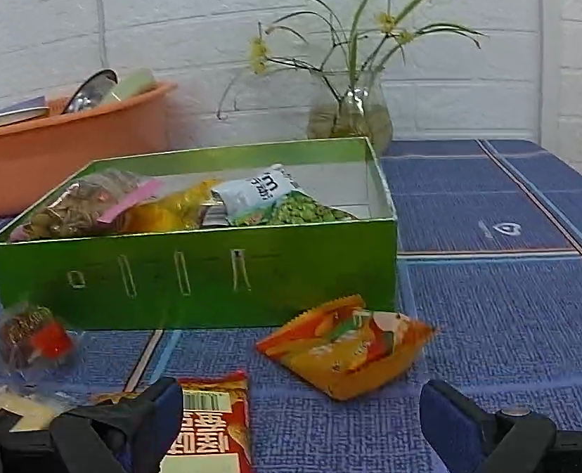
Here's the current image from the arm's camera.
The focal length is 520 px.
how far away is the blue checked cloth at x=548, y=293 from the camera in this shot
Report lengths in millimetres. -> roughly 331mm
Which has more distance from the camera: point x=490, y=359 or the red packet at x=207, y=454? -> point x=490, y=359
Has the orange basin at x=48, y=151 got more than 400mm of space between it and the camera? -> yes
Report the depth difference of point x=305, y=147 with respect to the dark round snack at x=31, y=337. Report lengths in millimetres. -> roughly 197mm
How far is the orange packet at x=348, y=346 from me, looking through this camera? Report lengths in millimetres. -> roughly 260mm
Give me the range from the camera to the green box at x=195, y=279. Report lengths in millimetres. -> roughly 315mm
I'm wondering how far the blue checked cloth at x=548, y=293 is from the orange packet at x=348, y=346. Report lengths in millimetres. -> roughly 166mm
